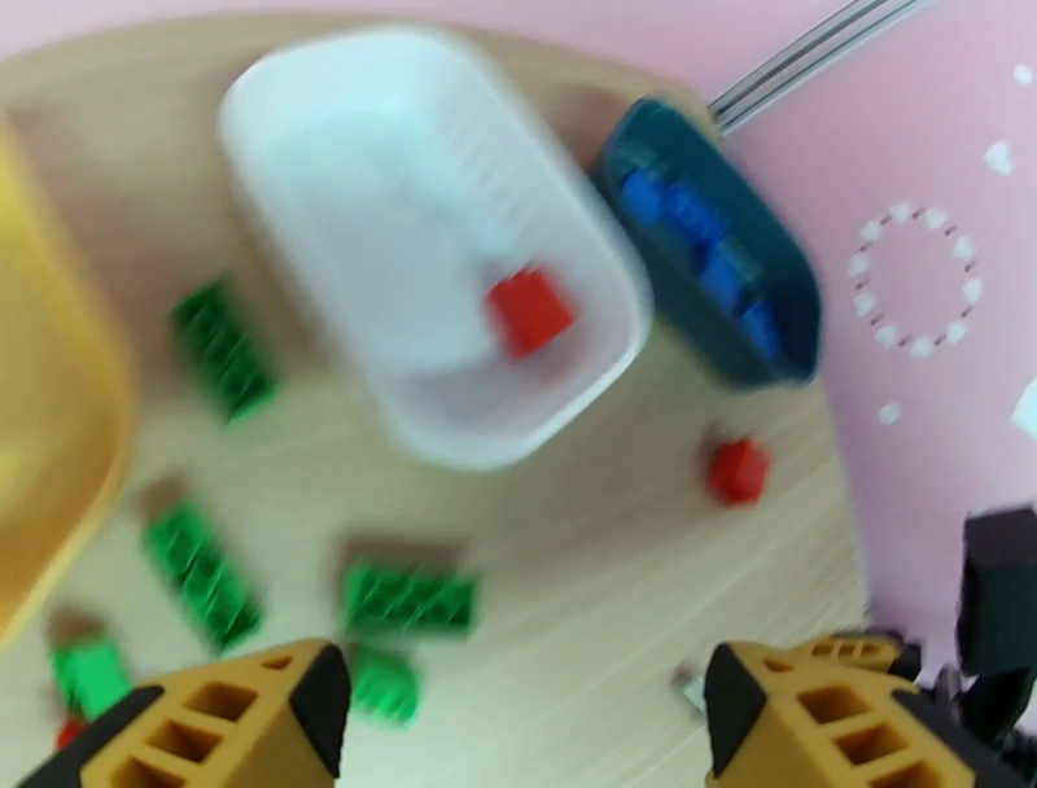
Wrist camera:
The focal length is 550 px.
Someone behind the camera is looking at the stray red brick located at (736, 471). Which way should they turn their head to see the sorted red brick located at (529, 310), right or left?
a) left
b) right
a)
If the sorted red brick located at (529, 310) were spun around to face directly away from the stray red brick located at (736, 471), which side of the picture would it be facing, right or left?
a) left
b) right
a)
